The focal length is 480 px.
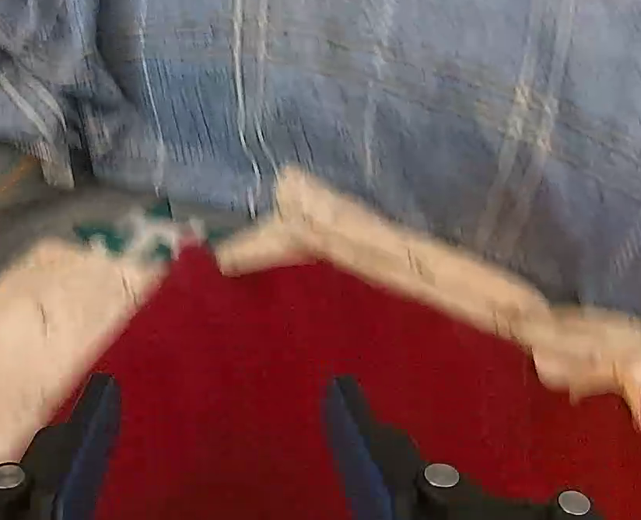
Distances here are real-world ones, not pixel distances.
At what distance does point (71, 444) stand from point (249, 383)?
11.0 cm

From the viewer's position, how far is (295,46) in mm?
208

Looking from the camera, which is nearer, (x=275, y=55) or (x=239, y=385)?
(x=239, y=385)

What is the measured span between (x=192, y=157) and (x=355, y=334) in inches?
5.33

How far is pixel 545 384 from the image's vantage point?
218 mm

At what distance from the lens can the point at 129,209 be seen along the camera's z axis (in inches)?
11.63

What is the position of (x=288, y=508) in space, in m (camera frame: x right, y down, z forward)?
(-0.007, 0.085, 0.148)

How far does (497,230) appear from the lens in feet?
0.690

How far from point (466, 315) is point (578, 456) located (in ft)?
0.307

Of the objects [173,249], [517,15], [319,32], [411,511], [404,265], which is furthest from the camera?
[173,249]

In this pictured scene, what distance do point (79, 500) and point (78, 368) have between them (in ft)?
0.471

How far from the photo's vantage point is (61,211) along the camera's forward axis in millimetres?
283

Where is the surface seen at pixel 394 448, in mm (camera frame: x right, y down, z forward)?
(15, 35, 86)

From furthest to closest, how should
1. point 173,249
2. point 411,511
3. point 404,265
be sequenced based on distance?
point 173,249 → point 404,265 → point 411,511

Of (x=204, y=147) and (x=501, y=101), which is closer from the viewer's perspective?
(x=501, y=101)

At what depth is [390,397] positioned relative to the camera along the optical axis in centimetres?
19.0

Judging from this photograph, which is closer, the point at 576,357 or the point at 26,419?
the point at 26,419

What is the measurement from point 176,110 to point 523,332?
0.222 meters

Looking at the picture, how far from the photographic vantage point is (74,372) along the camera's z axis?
0.635ft

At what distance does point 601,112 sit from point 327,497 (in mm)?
186

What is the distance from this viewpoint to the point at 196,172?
26.6cm

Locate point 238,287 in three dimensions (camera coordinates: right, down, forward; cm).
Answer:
(-3.9, 1.3, 22.4)

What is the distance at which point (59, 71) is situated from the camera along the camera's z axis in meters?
0.231
